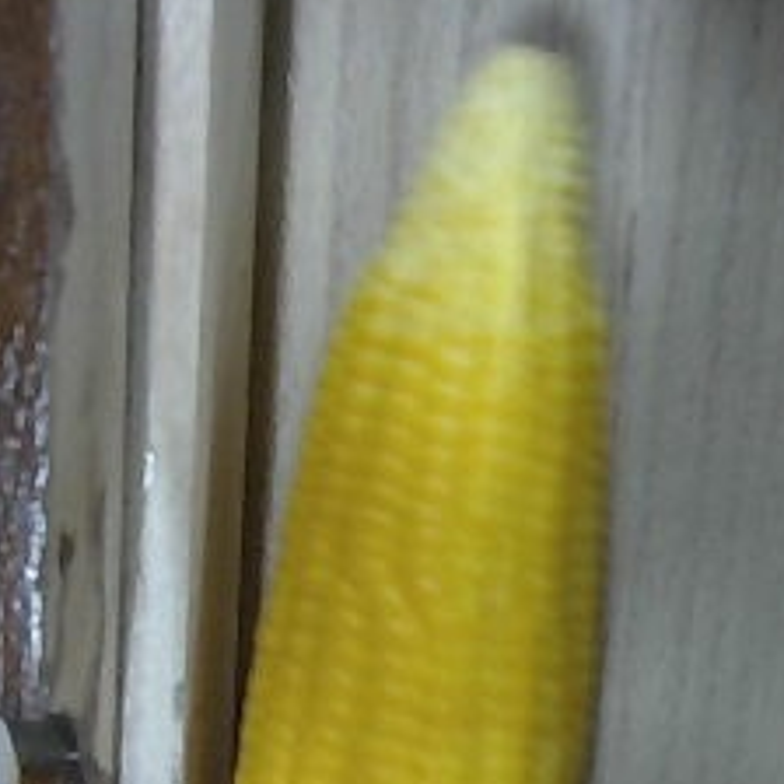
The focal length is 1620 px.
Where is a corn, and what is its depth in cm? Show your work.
Location: (414, 736)
Edge pixels: (249, 684), (589, 731)
Span in pixels = sqrt((589 - 249)**2 + (731 - 684)**2) = 343 px
Real span ~ 4.1 cm
Distance from the camera = focal length * real span / span in pixels = 1620 * 4.1 / 343 = 19.4 cm
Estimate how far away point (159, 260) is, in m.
0.16
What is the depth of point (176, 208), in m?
0.16
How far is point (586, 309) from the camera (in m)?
0.19
